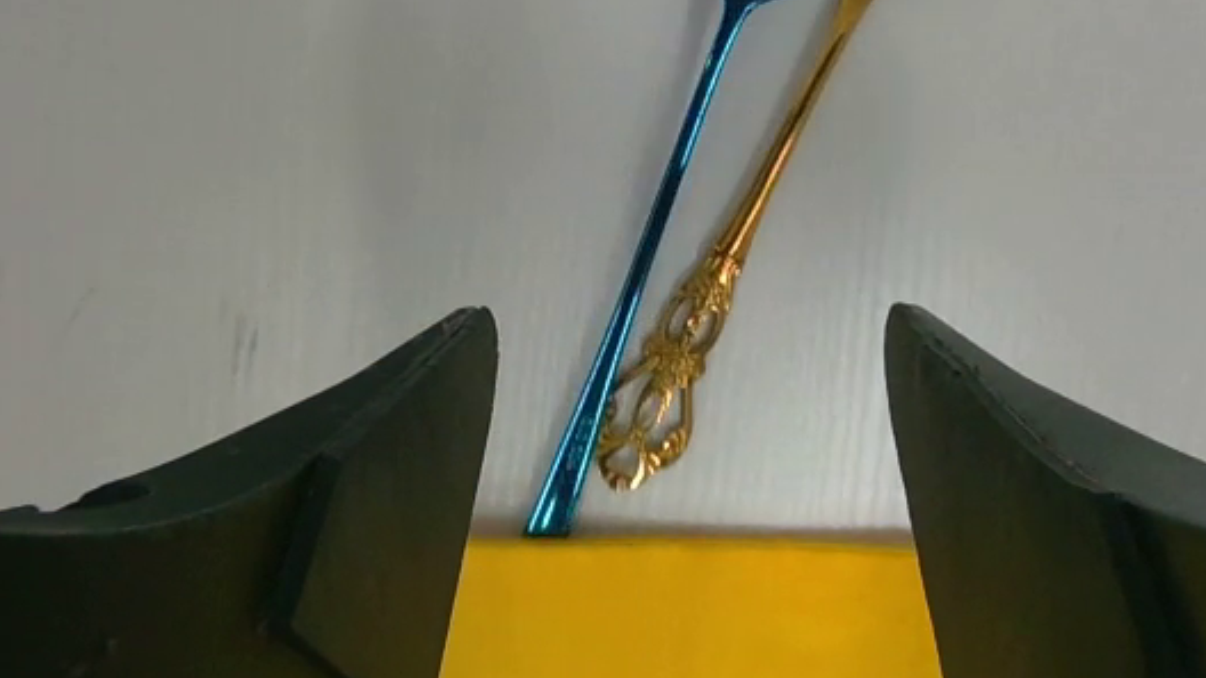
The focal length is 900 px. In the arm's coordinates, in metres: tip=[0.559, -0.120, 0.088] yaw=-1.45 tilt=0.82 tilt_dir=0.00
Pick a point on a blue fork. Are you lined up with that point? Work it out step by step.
Blue fork: pixel (693, 147)
Going straight down, the gripper lands at: (653, 281)
Gap right in the image ≈ 0.009 m
Gap up in the image ≈ 0.032 m
Image right, in the arm's axes = (cos(yaw), sin(yaw)) = (cos(-1.45), sin(-1.45)) = (0.121, -0.993)
Image up, in the arm's axes = (-sin(yaw), cos(yaw)) = (0.993, 0.121)
Move = gap right × image right + gap up × image up = 0.009 × (0.121, -0.993) + 0.032 × (0.993, 0.121) = (0.033, -0.005) m
Goal = tip + move = (0.559, -0.120) + (0.033, -0.005) = (0.592, -0.125) m
Length of the move = √(0.033² + (-0.005)²) = 0.033 m
Lined up (within 0.02 m)? 0.033 ≥ 0.02, so no
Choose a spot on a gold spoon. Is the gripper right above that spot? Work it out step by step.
Gold spoon: pixel (853, 10)
Going straight down, the gripper lands at: (653, 281)
Gap right in the image ≈ 0.046 m
Gap up in the image ≈ 0.064 m
Image right, in the arm's axes = (cos(yaw), sin(yaw)) = (cos(-1.45), sin(-1.45)) = (0.121, -0.993)
Image up, in the arm's axes = (-sin(yaw), cos(yaw)) = (0.993, 0.121)
Move = gap right × image right + gap up × image up = 0.046 × (0.121, -0.993) + 0.064 × (0.993, 0.121) = (0.069, -0.038) m
Goal = tip + move = (0.559, -0.120) + (0.069, -0.038) = (0.628, -0.158) m
Length of the move = √(0.069² + (-0.038)²) = 0.079 m
Lined up (within 0.02 m)? 0.079 ≥ 0.02, so no
